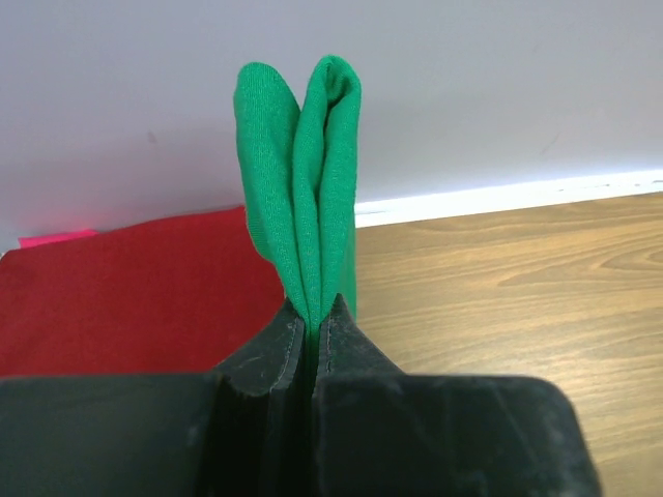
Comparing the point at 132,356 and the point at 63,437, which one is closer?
the point at 63,437

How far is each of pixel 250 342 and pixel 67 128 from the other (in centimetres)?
20.8

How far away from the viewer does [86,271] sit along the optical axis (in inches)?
12.46

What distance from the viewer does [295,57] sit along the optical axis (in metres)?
0.202

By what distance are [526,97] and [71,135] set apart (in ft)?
0.913

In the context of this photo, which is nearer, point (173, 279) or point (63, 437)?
point (63, 437)

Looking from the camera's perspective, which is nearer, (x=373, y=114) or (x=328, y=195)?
(x=328, y=195)

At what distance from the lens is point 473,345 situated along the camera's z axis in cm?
34.5

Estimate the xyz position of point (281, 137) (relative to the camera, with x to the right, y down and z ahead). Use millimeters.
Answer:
(-17, -37, 129)

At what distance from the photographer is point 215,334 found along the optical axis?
0.298m

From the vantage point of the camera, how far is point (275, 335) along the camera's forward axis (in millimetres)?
100

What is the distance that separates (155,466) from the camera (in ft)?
0.101

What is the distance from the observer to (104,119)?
0.226m

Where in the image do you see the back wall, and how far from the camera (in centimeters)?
[466, 84], 23.6 centimeters

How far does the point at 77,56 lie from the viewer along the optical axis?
0.183 meters

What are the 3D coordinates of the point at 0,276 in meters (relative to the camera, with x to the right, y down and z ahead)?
(-0.271, 0.018, 0.325)

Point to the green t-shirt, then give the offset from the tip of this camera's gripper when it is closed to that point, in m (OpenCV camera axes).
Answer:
(301, 167), offset (-0.004, -0.043, -0.025)

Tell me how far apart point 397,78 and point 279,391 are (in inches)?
7.98

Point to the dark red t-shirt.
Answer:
[136, 291]

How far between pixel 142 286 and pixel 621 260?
0.416 metres
